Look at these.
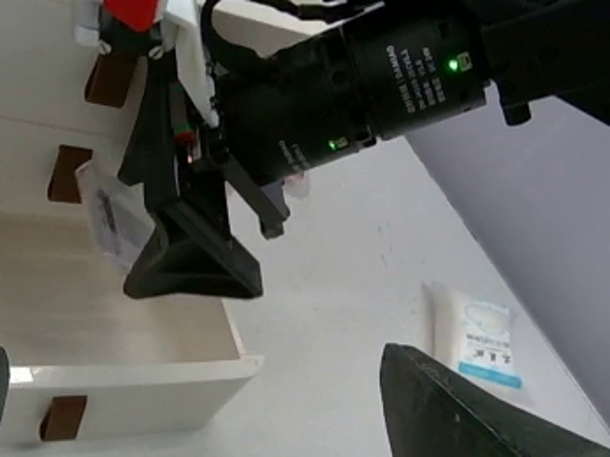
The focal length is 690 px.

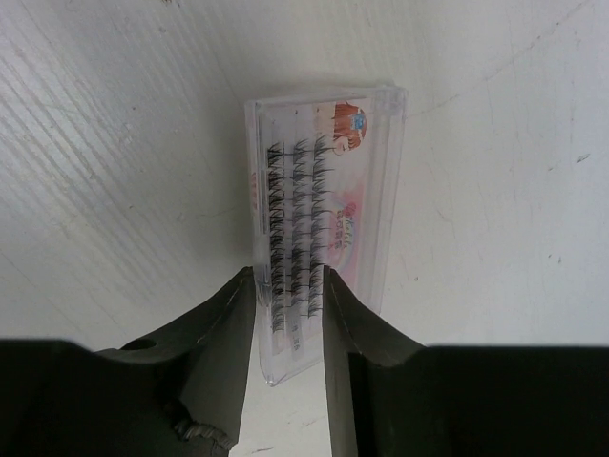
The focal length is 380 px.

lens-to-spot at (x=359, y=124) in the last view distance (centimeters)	14
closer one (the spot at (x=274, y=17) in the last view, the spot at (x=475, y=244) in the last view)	spot at (x=274, y=17) in the last view
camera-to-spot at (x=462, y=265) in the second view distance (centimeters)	19
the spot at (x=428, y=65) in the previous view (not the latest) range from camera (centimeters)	29
